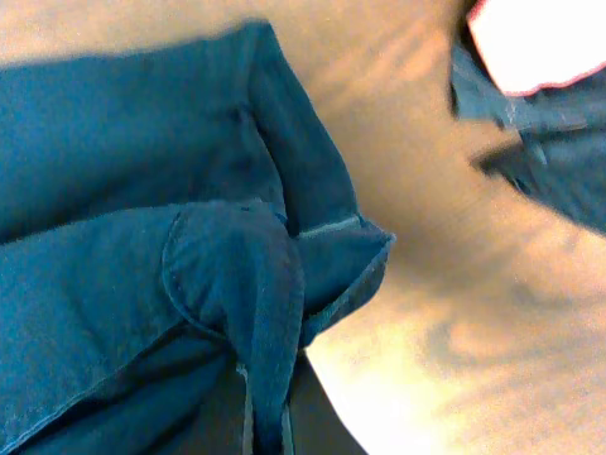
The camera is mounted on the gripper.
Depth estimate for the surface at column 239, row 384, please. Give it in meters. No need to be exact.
About 0.07 meters

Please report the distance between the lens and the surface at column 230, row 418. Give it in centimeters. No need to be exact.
About 6 centimeters

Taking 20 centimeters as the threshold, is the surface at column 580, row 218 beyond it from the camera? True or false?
True

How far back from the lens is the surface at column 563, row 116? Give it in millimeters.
About 328 millimeters

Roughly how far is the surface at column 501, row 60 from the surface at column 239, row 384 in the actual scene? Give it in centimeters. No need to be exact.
About 33 centimeters

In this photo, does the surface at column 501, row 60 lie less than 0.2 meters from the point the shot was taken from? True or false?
False

